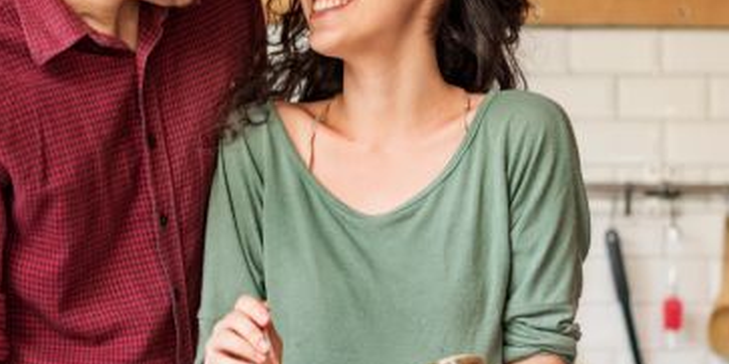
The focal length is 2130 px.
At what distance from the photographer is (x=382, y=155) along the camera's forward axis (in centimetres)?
261

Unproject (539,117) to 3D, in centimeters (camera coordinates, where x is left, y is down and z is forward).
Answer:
(-21, -8, 255)

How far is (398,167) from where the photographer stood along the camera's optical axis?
2590 millimetres

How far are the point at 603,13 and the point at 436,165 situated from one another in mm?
3066

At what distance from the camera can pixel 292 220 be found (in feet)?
8.35

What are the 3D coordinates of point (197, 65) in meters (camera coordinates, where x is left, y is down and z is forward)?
(0.21, -0.15, 2.68)

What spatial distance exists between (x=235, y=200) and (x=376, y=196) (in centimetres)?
17

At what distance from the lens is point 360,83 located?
2.70 m

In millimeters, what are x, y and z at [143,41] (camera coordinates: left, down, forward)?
(273, -174, 2628)

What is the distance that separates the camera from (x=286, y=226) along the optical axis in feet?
8.37

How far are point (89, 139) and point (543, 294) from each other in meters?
0.57

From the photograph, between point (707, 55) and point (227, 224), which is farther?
point (707, 55)

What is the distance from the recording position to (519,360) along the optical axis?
246 cm

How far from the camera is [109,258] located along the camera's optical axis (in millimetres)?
2553

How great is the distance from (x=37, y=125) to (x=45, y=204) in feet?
0.31

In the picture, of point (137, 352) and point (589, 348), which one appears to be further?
point (589, 348)

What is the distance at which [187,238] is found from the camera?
2.58m

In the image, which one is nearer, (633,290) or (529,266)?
(529,266)

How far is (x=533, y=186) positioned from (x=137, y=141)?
483 millimetres

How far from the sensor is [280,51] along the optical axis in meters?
2.82

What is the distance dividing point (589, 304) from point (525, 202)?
2992 mm
